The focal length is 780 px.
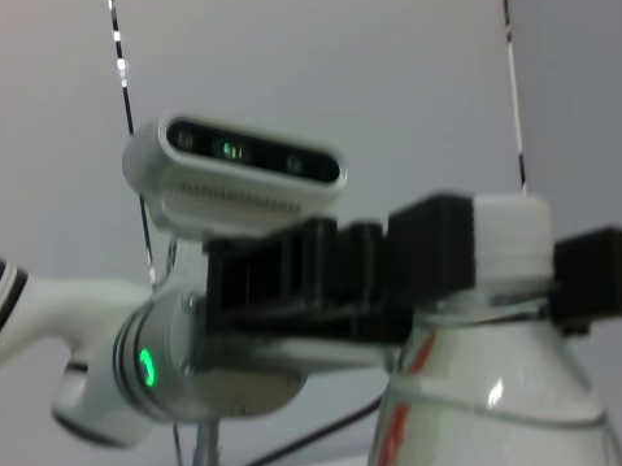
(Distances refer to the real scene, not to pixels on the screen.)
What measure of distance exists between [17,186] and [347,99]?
342 millimetres

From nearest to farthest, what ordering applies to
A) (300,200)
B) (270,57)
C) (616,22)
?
1. (300,200)
2. (616,22)
3. (270,57)

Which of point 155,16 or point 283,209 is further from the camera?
point 155,16

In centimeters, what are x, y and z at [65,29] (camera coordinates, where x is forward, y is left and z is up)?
(76.5, 23.6, 19.6)

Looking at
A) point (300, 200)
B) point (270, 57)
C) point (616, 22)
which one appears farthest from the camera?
point (270, 57)

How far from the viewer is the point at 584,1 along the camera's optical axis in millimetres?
740

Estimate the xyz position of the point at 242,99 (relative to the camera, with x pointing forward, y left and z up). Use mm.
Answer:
(805, 70, 136)

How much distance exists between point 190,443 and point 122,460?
2.70 inches

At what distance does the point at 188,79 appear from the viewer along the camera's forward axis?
0.793m

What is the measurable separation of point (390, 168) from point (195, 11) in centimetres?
25.5

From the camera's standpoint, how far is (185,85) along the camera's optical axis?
0.792 metres

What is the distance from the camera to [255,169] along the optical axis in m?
0.321

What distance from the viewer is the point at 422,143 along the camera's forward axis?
0.850m

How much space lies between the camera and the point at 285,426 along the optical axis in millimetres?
823

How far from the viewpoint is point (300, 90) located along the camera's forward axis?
32.25 inches

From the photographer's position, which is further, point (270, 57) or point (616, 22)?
point (270, 57)

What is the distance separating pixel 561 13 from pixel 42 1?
0.497 metres

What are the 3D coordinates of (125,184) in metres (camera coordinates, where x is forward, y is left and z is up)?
(0.780, 0.184, 0.048)

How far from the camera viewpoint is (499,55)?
0.869 m

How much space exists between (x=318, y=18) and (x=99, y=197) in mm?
289

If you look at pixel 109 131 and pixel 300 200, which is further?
pixel 109 131

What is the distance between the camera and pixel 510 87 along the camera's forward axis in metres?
0.873

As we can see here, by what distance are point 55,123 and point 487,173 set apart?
45.4 centimetres
